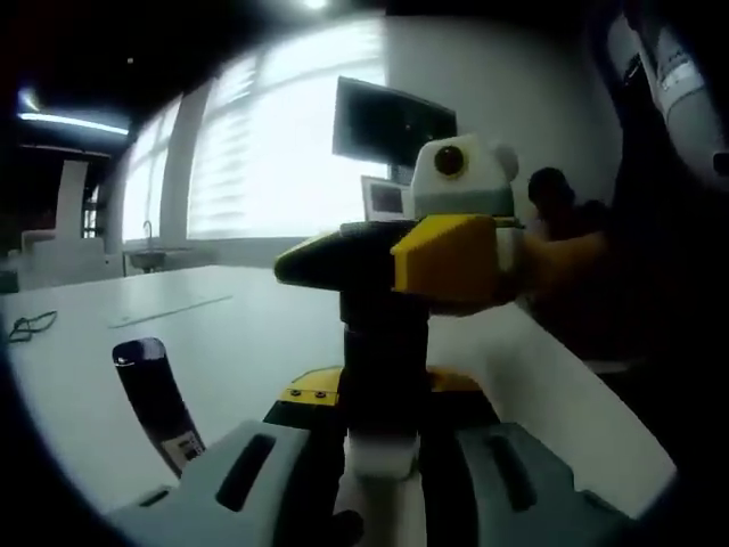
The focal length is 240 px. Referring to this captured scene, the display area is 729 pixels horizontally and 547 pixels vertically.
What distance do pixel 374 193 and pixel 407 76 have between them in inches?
37.19

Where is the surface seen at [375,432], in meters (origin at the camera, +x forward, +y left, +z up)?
(0.086, -0.001, -0.074)

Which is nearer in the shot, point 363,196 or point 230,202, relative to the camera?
point 363,196

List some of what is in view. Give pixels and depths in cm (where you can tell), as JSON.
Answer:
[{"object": "upright bottle", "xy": [157, 397]}, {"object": "dark monitor", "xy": [393, 120], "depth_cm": 90.3}]

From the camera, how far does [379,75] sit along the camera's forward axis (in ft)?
4.078

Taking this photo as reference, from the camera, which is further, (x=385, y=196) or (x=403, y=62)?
(x=403, y=62)

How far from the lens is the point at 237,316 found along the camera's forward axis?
0.344 meters

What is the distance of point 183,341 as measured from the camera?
0.718 feet

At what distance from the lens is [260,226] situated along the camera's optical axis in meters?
1.465

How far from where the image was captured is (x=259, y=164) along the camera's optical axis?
1452 millimetres

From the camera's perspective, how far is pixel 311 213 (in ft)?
4.520

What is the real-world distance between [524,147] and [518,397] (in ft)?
4.514

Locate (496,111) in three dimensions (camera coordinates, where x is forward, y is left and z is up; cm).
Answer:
(105.9, -71.4, 87.9)

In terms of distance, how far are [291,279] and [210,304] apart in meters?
0.430

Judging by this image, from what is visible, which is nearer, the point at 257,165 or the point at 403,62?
the point at 403,62

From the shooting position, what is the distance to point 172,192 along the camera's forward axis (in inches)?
67.09

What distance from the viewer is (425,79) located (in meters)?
1.150

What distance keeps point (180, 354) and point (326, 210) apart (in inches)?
48.79
